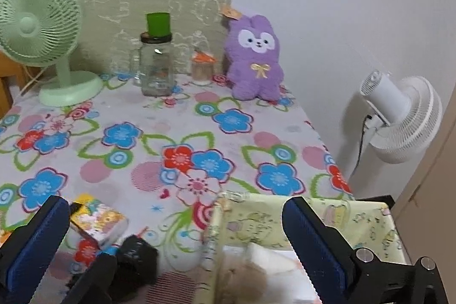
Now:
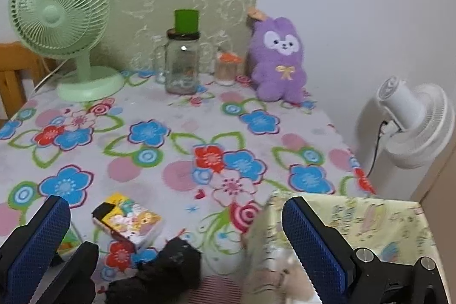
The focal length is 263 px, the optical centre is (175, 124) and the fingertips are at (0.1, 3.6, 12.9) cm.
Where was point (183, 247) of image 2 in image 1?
[138, 244]
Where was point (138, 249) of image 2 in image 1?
[101, 246]
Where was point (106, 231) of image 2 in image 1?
[75, 229]
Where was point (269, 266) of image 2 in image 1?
[205, 265]
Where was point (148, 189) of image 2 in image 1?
[117, 190]
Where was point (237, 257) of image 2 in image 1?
[195, 254]
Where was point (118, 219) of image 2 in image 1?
[84, 218]
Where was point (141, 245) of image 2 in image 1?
[104, 242]
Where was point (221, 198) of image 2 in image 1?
[185, 197]
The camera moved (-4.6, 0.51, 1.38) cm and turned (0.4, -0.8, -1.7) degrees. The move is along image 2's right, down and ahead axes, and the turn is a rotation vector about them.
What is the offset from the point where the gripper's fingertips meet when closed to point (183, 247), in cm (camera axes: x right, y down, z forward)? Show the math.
Match in image 1: (138, 244)
Lens distortion: too large to triangulate
Depth ≈ 23.2 cm
Right of the camera ≈ 0.8 cm
Down from the camera ≈ 11.8 cm
From the fingertips = (right, down, depth) - fingertips = (0.8, 11.8, 23.2) - (0.1, 3.6, 12.9) = (0.7, 8.2, 10.3) cm
Would closing now pinch that exact spot? no
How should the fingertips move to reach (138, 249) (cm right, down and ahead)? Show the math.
Match in image 1: (101, 246)
Lens distortion: too large to triangulate
Depth ≈ 26.0 cm
Right of the camera ≈ -4.0 cm
Down from the camera ≈ 13.5 cm
From the fingertips = (right, down, depth) - fingertips = (-4.0, 13.5, 26.0) - (0.1, 3.6, 12.9) = (-4.1, 9.9, 13.1) cm
Would closing now pinch that exact spot? no
